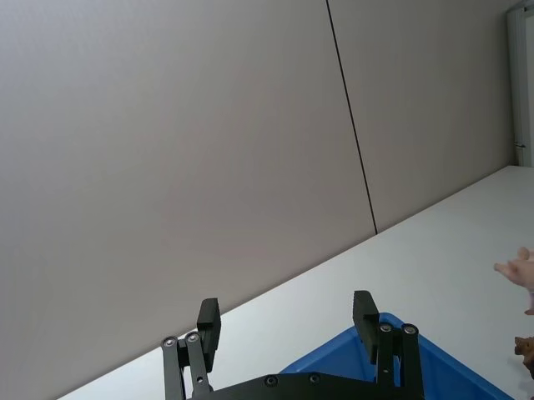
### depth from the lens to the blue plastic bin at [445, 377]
298 mm

